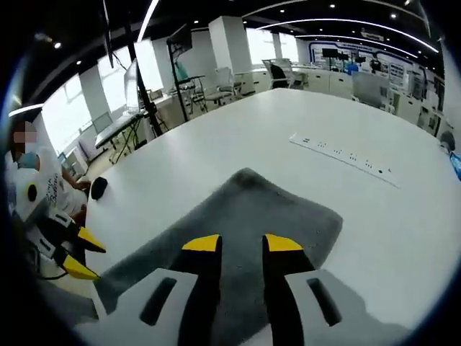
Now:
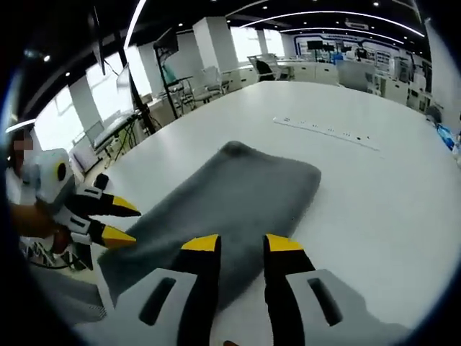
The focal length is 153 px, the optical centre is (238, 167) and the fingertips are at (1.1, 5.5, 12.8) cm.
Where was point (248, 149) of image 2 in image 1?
[263, 181]
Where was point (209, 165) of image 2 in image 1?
[216, 197]
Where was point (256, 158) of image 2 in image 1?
[272, 193]
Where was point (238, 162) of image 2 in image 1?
[250, 196]
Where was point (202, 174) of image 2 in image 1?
[207, 207]
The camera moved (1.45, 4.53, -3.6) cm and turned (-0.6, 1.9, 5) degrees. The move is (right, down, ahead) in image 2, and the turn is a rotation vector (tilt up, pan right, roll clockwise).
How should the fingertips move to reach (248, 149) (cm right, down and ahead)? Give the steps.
Match in image 1: (263, 181)
Lens distortion: small
Corrected for the turn = (263, 181) rotated by (0.6, -1.9, -5) degrees = (259, 177)
Shift in y = 177 − 149 = 28 px
Pixels from centre = 177 − 167 = 10 px
Depth = (focal length × move down − pixels from centre × move ahead) ÷ shift = (153 × 4.53 − 10 × (-3.6)) ÷ 28 = (693.09 − (-36)) ÷ 28 = 729.09 ÷ 28 = 26.0 cm
Right of the camera = (x − centre x) × depth ÷ focal length = (248 − 238) × 26.0 ÷ 153 = 1.7 cm
Down from the camera = (y − centre y) × depth ÷ focal length = (149 − 167) × 26.0 ÷ 153 = -3.1 cm
From the fingertips = (right, down, depth) − fingertips = (1.7, -3.1, 26.0) − (1.1, 5.5, 12.8) = (0.6, -8.6, 13.2) cm
Is that point where the fingertips would close? no
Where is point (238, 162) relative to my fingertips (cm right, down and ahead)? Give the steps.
Match in image 1: (250, 196)
Lens distortion: small
Corrected for the turn = (250, 196) rotated by (0.6, -1.9, -5) degrees = (247, 193)
Shift in y = 193 − 162 = 31 px
Pixels from centre = 193 − 167 = 26 px
Depth = (focal length × move down − pixels from centre × move ahead) ÷ shift = (153 × 4.53 − 26 × (-3.6)) ÷ 31 = (693.09 − (-93.6)) ÷ 31 = 786.69 ÷ 31 = 25.4 cm
Right of the camera = (x − centre x) × depth ÷ focal length = (238 − 238) × 25.4 ÷ 153 = 0.0 cm
Down from the camera = (y − centre y) × depth ÷ focal length = (162 − 167) × 25.4 ÷ 153 = -0.8 cm
From the fingertips = (right, down, depth) − fingertips = (0.0, -0.8, 25.4) − (1.1, 5.5, 12.8) = (-1.1, -6.3, 12.6) cm
Is that point where the fingertips would close? no
